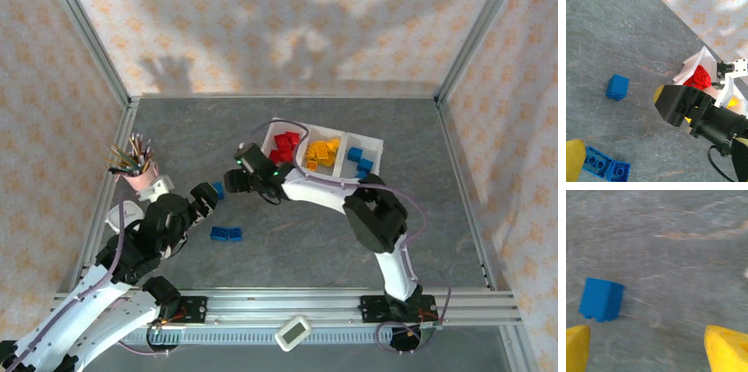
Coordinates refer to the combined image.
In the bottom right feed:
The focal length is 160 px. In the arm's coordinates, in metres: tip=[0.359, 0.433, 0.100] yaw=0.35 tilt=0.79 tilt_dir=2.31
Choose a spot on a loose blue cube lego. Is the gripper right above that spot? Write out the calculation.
Loose blue cube lego: at (601, 298)
Going straight down, the gripper lands at: (674, 325)
Error right in the image ≈ -0.066 m
Error up in the image ≈ 0.026 m
Image right, in the arm's axes = (cos(yaw), sin(yaw)) = (cos(0.35), sin(0.35)) = (0.939, 0.343)
Image up, in the arm's axes = (-sin(yaw), cos(yaw)) = (-0.343, 0.939)
Move = error right × image right + error up × image up = -0.066 × (0.939, 0.343) + 0.026 × (-0.343, 0.939) = (-0.071, 0.002) m
Target = tip + move = (0.359, 0.433) + (-0.071, 0.002) = (0.288, 0.435) m
Distance to move = √((-0.071)² + 0.002²) = 0.071 m
Lined up (within 0.02 m)? 0.071 ≥ 0.02, so no
